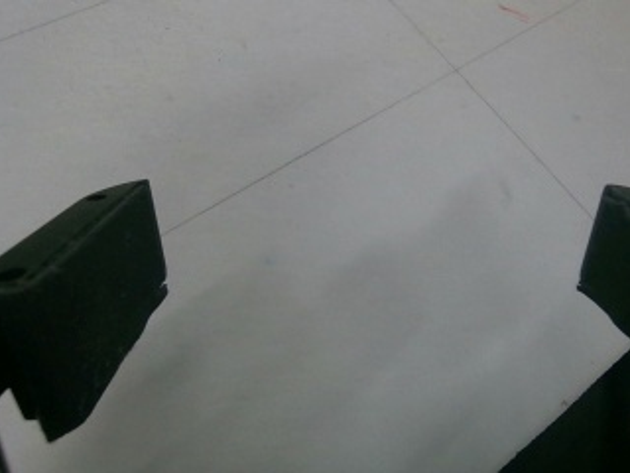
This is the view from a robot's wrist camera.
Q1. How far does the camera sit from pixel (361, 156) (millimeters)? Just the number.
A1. 140

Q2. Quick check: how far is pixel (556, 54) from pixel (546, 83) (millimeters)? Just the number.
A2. 16

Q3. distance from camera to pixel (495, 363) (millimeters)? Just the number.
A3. 118

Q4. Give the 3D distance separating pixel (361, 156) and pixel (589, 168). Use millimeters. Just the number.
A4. 81

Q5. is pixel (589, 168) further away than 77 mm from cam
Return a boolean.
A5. true

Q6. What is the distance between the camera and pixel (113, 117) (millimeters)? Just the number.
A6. 141

